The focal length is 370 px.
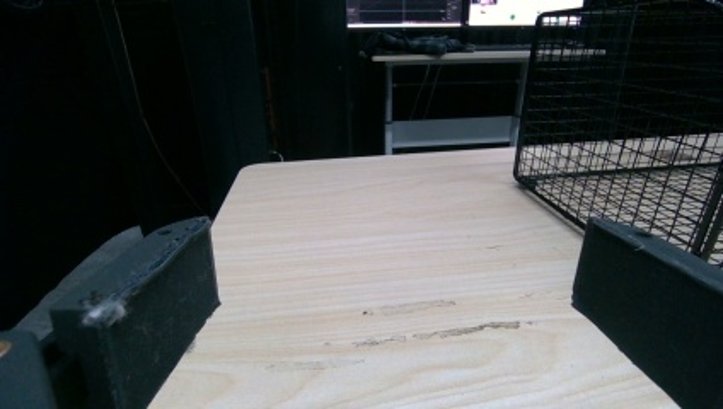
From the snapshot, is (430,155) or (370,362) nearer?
(370,362)

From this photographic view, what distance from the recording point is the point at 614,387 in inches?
6.77

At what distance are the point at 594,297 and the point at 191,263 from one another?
8.5cm

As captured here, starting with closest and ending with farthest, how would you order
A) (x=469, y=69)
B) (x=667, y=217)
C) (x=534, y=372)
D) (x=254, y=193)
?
(x=534, y=372) → (x=667, y=217) → (x=254, y=193) → (x=469, y=69)

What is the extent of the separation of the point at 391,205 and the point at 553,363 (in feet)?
0.704

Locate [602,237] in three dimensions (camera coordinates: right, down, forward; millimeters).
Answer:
(50, 7, 77)

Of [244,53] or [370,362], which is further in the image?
[244,53]

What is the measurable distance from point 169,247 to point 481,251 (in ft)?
0.837

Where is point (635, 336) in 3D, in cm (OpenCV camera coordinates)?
(5.2, 2.5, 7.0)

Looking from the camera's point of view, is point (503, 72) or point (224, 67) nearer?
point (224, 67)

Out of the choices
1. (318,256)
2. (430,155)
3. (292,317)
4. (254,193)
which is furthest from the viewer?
(430,155)

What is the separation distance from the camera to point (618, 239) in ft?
0.239

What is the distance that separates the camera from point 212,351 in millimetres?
200

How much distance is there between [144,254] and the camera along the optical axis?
7.1cm

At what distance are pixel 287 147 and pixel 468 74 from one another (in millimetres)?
1135

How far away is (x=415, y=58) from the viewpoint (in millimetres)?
1707

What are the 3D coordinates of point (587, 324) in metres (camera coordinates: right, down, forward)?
(0.129, 0.069, 0.210)

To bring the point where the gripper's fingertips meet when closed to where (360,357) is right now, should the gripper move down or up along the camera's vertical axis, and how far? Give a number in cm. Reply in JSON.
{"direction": "down", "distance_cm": 7.3}

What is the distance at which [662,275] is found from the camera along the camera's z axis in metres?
0.064

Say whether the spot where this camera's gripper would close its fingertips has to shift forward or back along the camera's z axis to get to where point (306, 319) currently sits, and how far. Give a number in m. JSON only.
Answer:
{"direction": "forward", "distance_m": 0.109}

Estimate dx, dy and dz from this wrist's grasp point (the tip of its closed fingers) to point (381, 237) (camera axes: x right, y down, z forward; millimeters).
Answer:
(7, 20, 200)

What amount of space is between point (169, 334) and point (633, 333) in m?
0.088

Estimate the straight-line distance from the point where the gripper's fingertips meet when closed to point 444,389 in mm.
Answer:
104

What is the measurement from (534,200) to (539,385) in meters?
0.238

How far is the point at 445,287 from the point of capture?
0.813ft

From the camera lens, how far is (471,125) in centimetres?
191.1

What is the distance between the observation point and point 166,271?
0.068 metres
